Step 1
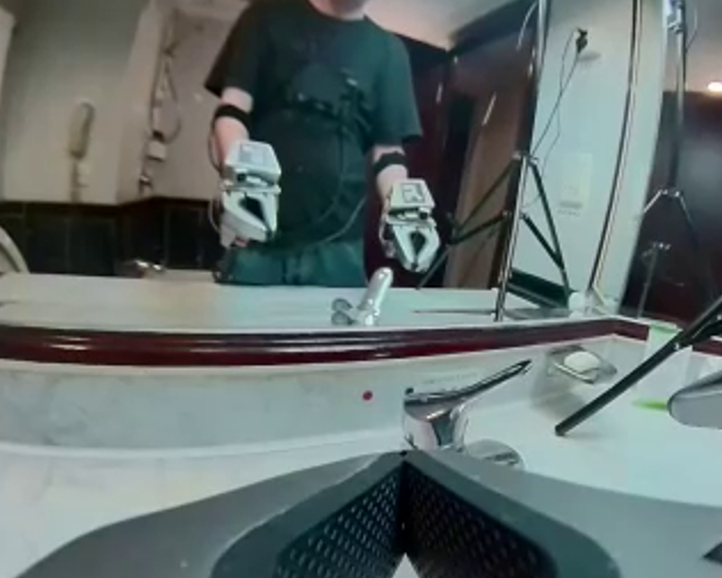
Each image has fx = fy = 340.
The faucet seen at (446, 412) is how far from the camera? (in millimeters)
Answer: 276
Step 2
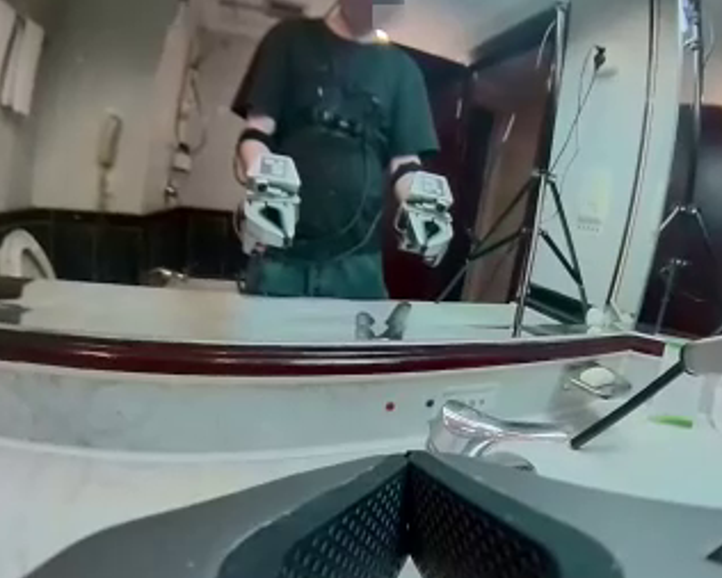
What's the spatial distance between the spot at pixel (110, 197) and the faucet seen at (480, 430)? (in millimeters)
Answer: 1793
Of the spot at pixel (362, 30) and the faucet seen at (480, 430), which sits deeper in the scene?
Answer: spot at pixel (362, 30)
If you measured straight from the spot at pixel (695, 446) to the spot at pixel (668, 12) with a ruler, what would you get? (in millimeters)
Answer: 1158
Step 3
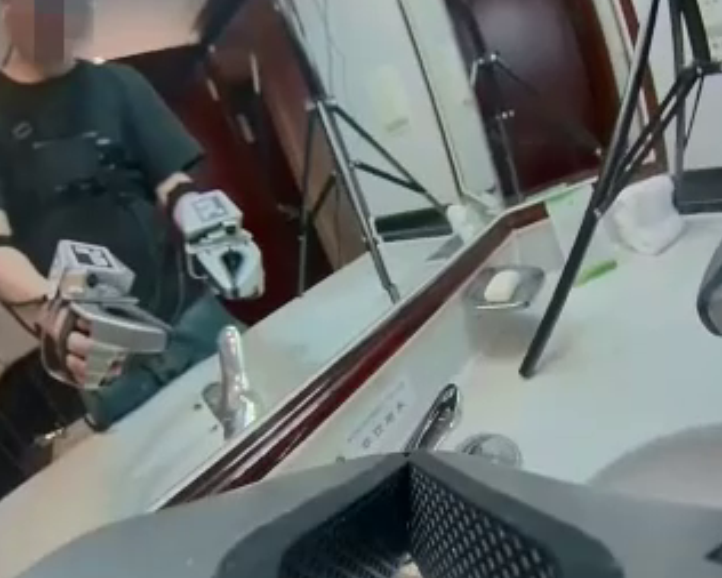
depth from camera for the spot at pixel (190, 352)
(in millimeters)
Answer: 726
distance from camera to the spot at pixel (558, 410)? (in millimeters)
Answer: 302
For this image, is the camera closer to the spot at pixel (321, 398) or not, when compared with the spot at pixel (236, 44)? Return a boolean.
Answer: true
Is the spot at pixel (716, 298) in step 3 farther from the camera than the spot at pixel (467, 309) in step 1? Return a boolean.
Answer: false
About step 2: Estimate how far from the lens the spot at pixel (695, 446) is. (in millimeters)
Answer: 381
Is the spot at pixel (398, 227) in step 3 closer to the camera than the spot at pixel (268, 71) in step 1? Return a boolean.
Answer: false
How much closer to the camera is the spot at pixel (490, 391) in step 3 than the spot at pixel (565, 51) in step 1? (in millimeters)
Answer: 524
